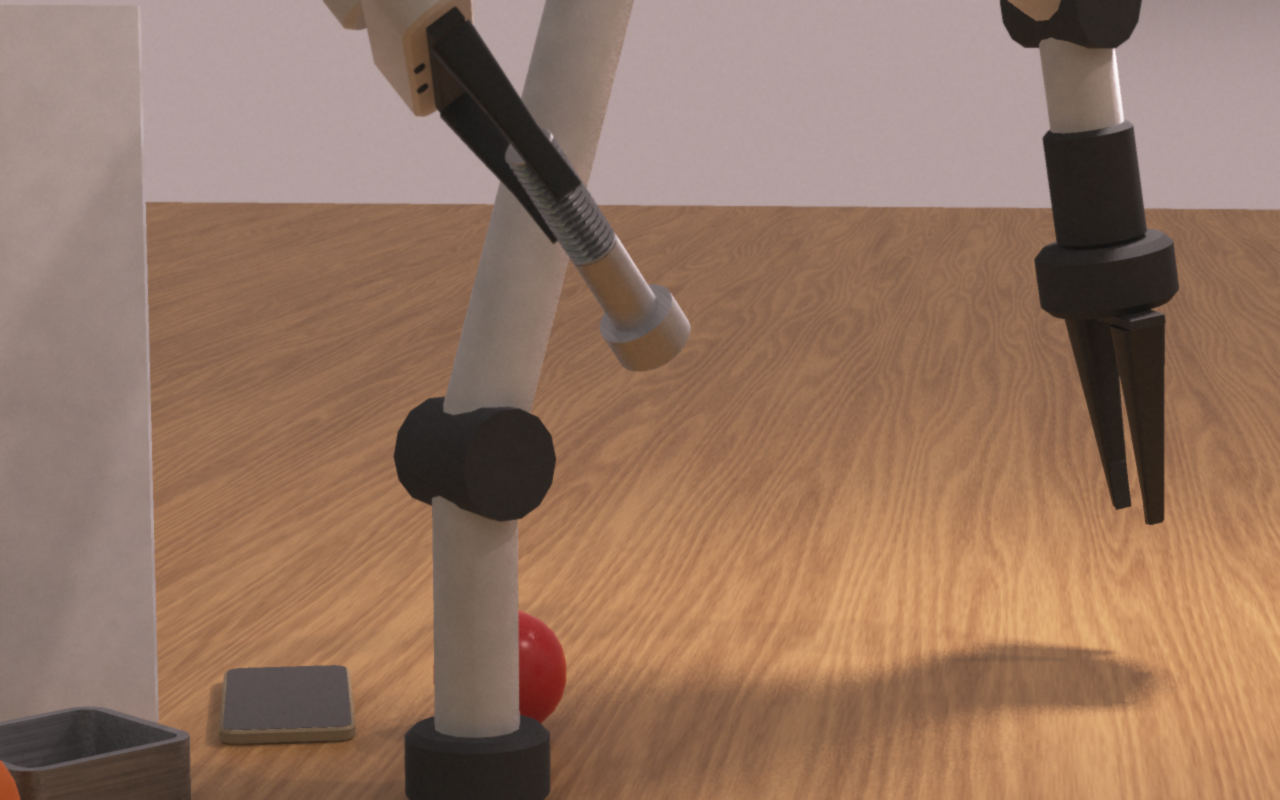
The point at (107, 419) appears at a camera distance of 1.45 meters.
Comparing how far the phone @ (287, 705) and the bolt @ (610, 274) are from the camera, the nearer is the bolt.
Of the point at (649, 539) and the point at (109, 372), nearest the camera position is the point at (109, 372).
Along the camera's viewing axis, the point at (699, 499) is 2.18 meters out.
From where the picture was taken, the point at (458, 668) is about 1.31 meters away.
